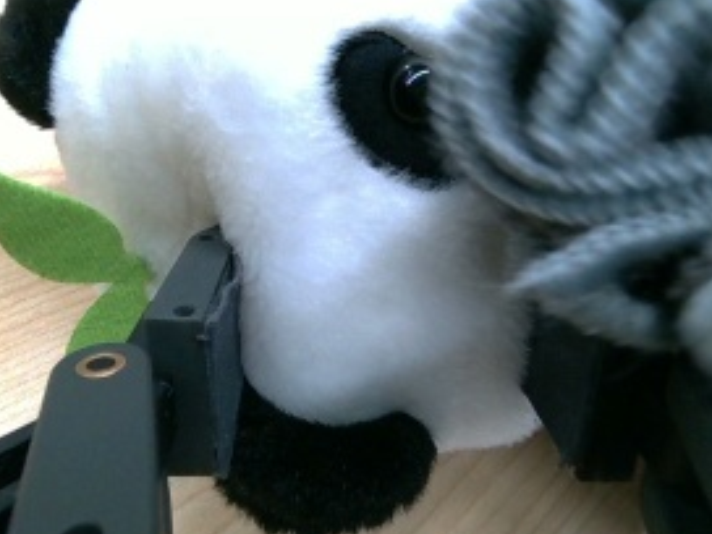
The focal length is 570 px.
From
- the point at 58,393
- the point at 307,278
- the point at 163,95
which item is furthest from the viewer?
the point at 163,95

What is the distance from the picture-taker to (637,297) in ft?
0.230

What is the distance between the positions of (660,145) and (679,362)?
0.027 m

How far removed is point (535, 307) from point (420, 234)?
0.021 m

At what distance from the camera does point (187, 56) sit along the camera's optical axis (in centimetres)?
10.2

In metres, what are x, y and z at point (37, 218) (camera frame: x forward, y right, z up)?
(0.117, -0.068, 0.010)

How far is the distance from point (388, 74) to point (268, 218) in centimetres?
2.7

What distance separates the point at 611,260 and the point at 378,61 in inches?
1.57

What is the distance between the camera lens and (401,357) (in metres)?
0.088

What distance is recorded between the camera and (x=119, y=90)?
11.4cm

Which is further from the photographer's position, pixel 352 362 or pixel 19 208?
pixel 19 208

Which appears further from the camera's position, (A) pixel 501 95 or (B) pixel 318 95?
(B) pixel 318 95

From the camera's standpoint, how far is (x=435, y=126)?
0.249 ft

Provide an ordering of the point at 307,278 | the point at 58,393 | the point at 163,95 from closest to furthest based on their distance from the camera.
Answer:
the point at 58,393 < the point at 307,278 < the point at 163,95

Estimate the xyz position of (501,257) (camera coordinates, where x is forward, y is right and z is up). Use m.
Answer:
(0.082, 0.020, 0.001)

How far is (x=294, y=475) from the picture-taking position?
0.289ft

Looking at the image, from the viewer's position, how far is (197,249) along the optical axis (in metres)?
0.092

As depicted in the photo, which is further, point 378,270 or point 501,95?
point 378,270

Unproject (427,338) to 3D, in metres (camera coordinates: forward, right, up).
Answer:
(0.088, 0.011, -0.011)

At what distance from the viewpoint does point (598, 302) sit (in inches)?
2.76

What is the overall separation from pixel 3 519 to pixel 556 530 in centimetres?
13.5

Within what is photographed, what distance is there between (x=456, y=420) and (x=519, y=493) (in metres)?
0.074

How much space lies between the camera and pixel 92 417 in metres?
0.061
